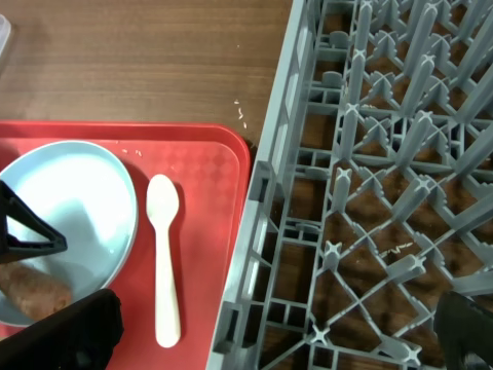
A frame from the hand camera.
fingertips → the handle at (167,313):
23 centimetres.
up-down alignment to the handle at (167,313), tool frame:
Down: 15 centimetres.
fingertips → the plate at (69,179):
35 centimetres.
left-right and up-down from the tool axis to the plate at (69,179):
Left: 23 centimetres / down: 7 centimetres.
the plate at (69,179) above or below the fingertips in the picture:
Above.
